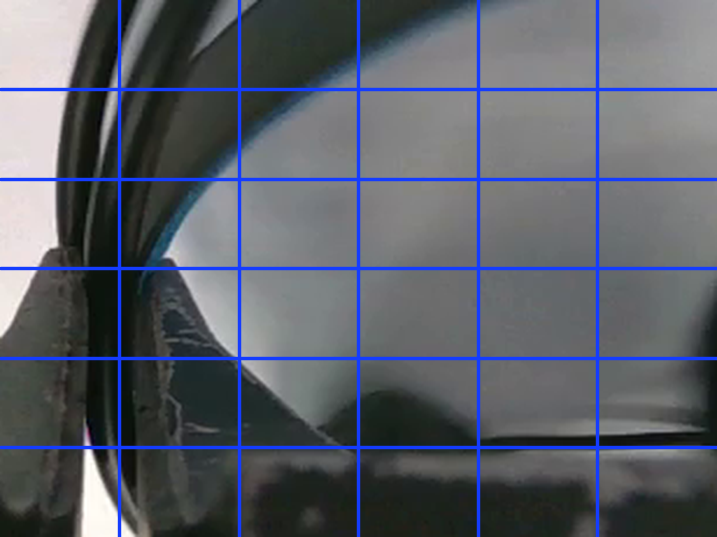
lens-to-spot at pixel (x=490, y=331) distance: 23 cm.
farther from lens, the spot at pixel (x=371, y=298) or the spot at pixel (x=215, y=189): The spot at pixel (x=371, y=298).
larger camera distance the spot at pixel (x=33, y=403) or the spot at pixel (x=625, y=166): The spot at pixel (x=625, y=166).
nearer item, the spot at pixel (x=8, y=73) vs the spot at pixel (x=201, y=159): The spot at pixel (x=201, y=159).
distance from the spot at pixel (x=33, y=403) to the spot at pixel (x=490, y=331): 16 cm.
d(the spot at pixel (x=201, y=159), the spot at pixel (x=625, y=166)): 12 cm.
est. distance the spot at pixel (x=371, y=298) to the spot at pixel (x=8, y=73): 9 cm.
